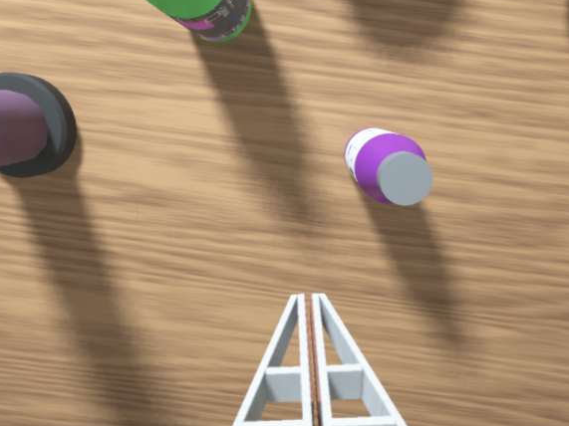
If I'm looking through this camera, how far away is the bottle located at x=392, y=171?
Somewhere near 0.251m.
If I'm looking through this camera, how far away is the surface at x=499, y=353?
Somewhere near 0.432m.
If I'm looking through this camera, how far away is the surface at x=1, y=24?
Somewhere near 0.385m.
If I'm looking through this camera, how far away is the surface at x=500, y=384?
Somewhere near 0.440m.
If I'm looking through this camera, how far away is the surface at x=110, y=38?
Somewhere near 0.383m.
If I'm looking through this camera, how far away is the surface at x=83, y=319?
Somewhere near 0.445m.
